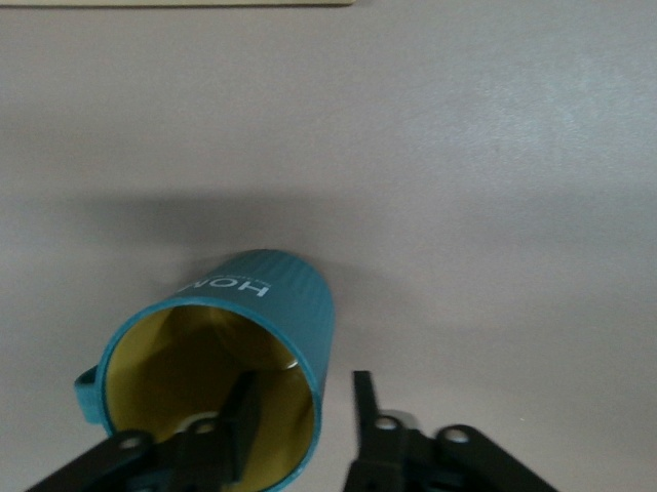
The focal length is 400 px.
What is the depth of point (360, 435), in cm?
11.5
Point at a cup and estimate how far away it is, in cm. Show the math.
Position in the image: (259, 315)
Edges: (136, 314), (320, 400)
Apparent size = √((320 - 136)² + (400 - 314)²) = 203 px
True size ≈ 6.8 cm
Distance = focal length · true size / apparent size = 400 · 6.8 / 203 = 13.4 cm
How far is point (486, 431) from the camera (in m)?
0.234
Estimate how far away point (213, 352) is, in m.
0.213
